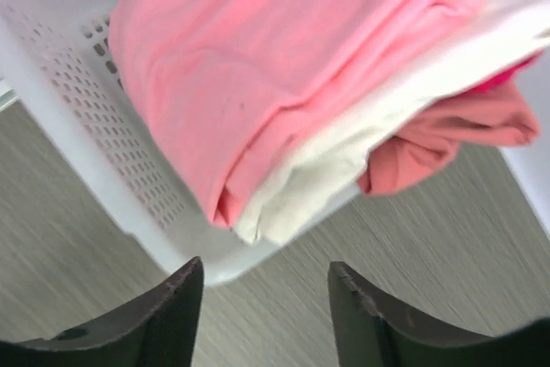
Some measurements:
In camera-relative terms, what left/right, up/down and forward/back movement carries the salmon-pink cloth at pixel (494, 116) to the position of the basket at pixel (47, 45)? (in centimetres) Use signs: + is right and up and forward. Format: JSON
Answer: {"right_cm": -28.7, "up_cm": 4.5, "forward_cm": -0.2}
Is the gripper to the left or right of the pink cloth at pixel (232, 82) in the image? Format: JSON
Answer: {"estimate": "right"}
